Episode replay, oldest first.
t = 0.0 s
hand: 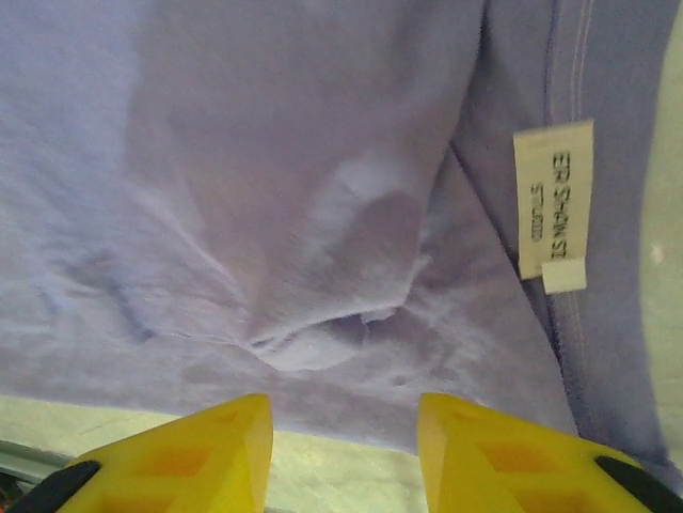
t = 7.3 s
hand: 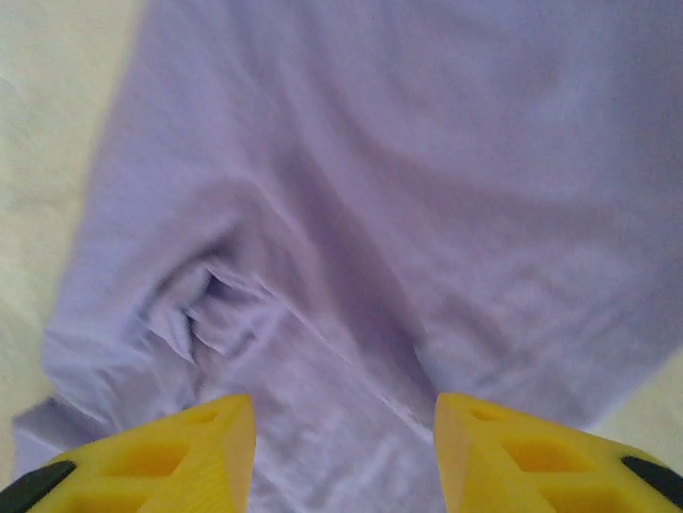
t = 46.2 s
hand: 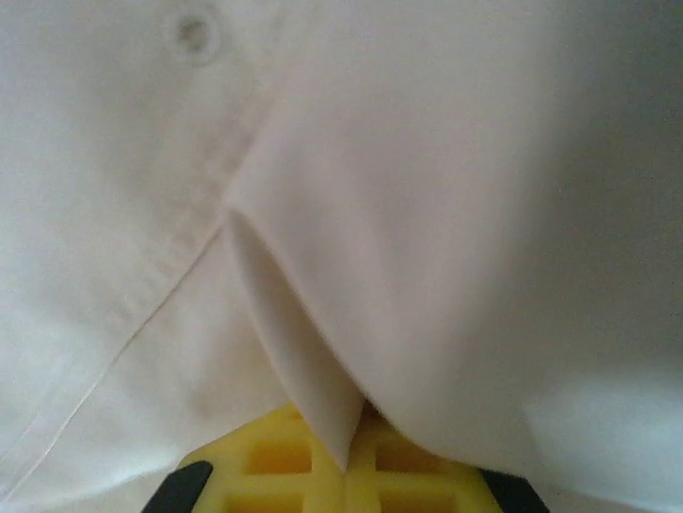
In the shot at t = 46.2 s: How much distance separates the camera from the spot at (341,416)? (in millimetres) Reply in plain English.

Somewhere near 75 mm.

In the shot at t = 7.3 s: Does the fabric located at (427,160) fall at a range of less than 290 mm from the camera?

Yes.

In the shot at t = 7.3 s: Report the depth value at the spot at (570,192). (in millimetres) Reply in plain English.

I'd say 138 mm.

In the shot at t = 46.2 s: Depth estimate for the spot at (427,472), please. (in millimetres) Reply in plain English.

I'd say 68 mm.

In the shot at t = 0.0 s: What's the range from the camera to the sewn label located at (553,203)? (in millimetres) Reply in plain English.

Somewhere near 106 mm.

